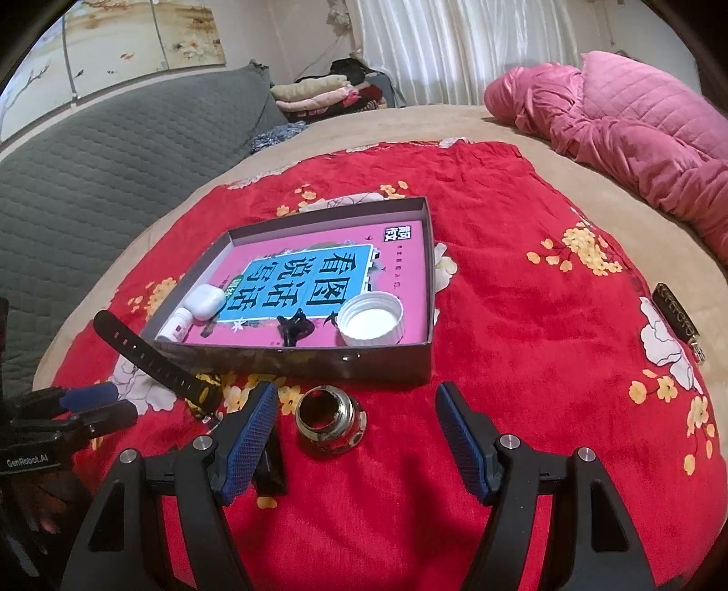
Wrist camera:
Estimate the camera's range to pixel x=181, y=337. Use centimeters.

25.8 cm.

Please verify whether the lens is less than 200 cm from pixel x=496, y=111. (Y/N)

Y.

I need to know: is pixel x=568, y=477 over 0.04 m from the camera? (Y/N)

Y.

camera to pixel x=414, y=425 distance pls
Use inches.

6.5 in.

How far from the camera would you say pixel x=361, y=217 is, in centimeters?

34.7 cm.

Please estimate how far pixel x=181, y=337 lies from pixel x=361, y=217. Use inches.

10.2 in.

